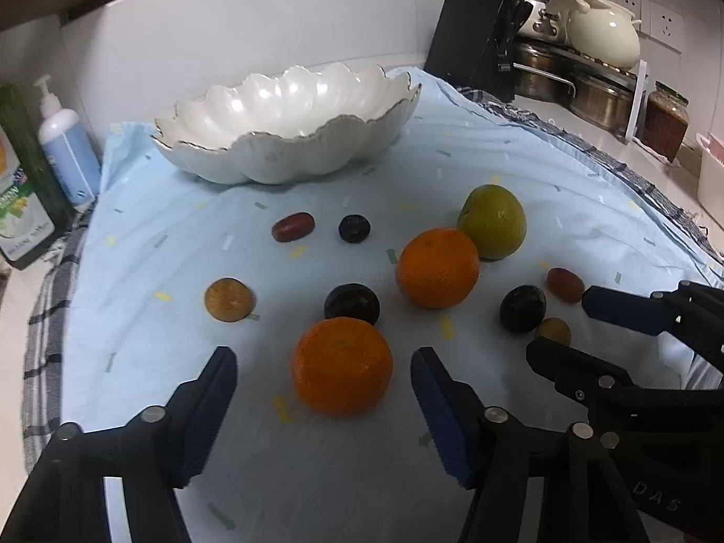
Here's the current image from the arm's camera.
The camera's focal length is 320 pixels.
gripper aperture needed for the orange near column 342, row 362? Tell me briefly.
Just about 4.3 cm.
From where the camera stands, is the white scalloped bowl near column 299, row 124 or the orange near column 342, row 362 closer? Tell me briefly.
Going with the orange.
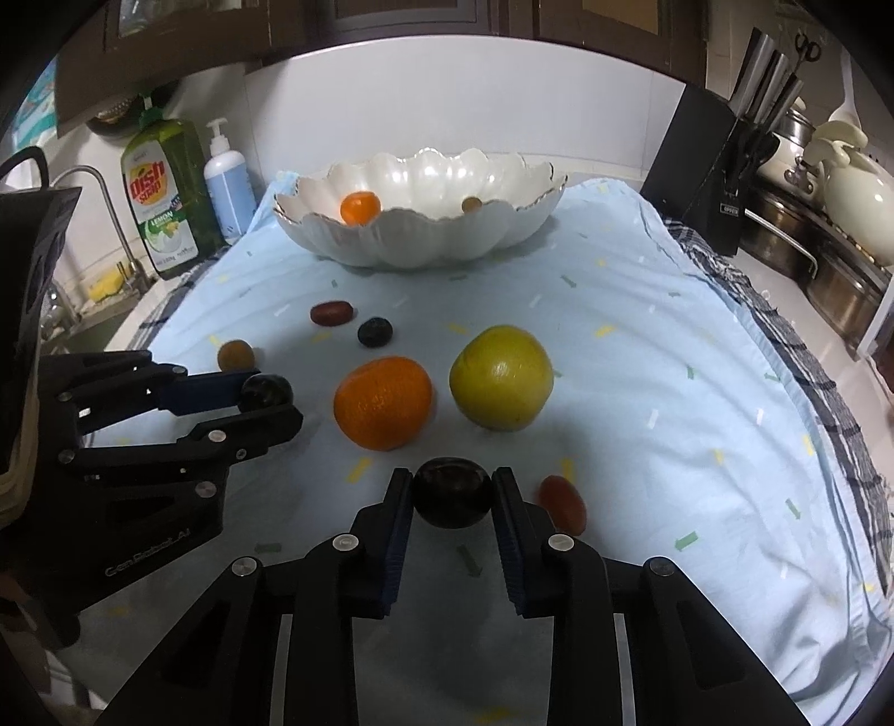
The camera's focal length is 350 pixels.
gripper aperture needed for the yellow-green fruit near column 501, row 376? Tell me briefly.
Just about 4.4 cm.
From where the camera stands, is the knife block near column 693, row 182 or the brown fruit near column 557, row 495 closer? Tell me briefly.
Going with the brown fruit.
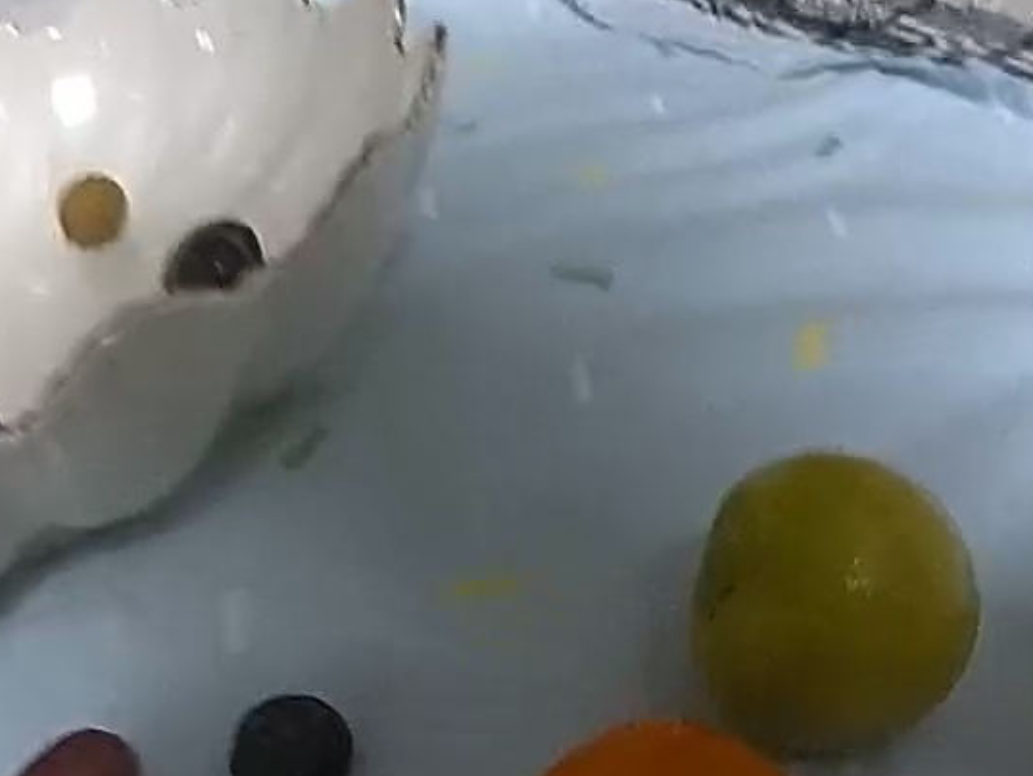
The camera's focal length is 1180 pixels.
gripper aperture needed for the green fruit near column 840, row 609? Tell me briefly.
Just about 4.6 cm.
